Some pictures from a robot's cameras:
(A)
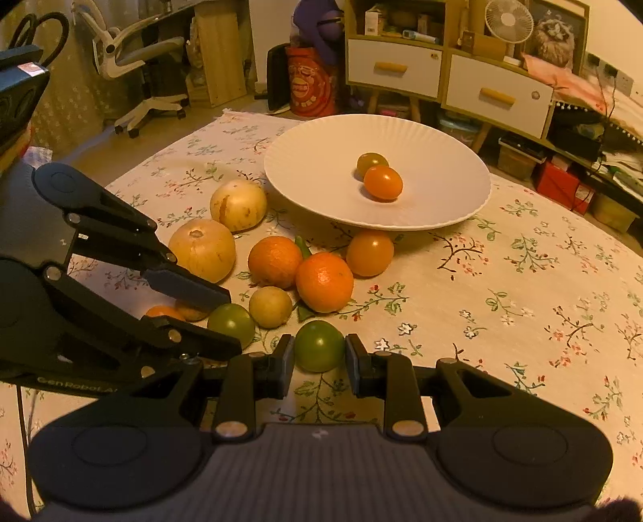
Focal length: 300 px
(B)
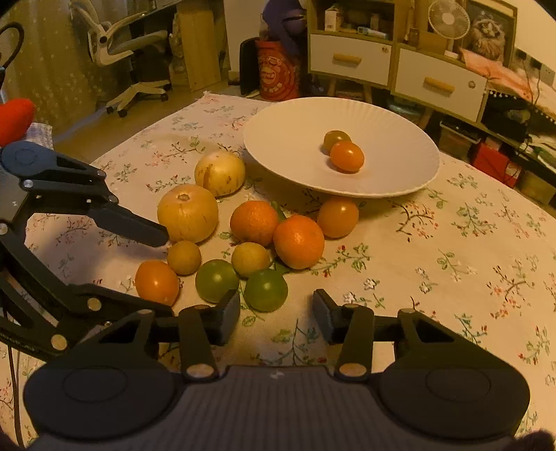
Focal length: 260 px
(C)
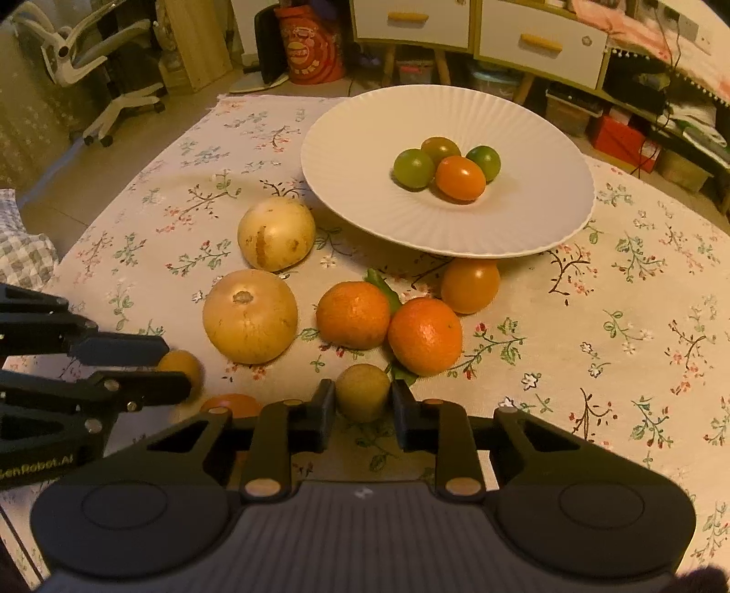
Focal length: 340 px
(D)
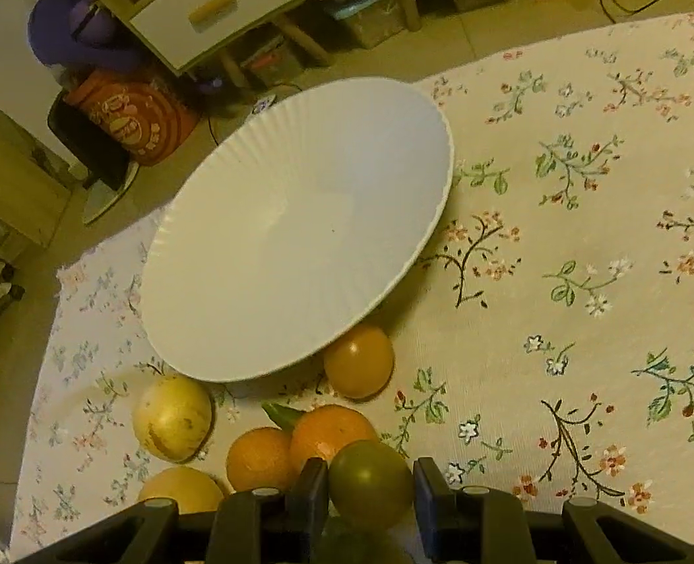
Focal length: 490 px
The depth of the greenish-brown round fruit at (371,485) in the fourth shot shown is 0.138 m.
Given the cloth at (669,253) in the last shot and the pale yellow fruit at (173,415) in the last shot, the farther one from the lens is the pale yellow fruit.
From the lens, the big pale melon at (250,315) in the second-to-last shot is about 0.156 m away.
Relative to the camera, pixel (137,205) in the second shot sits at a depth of 0.247 m.
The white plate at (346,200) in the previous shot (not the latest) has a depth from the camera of 0.194 m.
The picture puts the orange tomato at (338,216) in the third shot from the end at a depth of 0.194 m.
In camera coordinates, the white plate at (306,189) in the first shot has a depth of 0.246 m.
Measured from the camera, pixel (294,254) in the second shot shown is 0.174 m away.
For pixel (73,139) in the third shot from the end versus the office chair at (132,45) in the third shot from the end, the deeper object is pixel (73,139) in the third shot from the end.
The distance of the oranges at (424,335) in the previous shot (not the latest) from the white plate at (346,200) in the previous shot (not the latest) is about 0.094 m.
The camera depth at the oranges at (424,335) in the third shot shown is 0.153 m.
